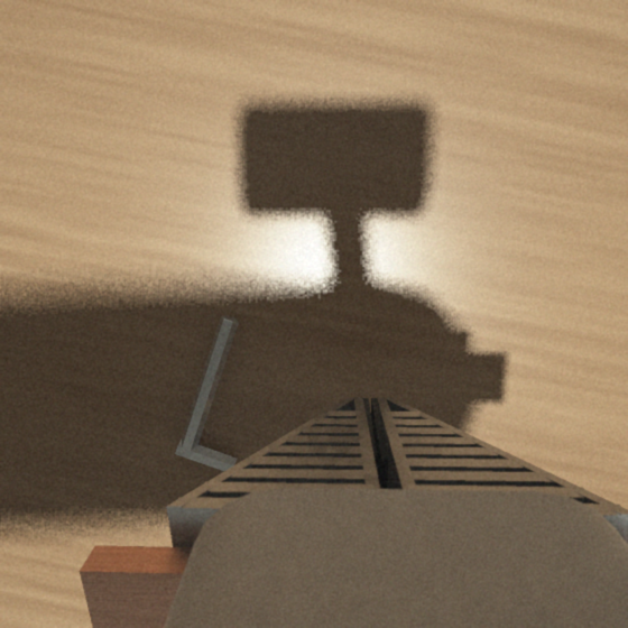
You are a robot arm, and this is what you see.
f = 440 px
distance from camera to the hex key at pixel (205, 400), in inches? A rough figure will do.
6 inches, roughly.

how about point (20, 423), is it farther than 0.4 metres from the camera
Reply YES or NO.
NO.

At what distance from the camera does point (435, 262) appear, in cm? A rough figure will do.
15 centimetres or so.

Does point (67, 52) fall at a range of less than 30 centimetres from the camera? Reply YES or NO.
YES.

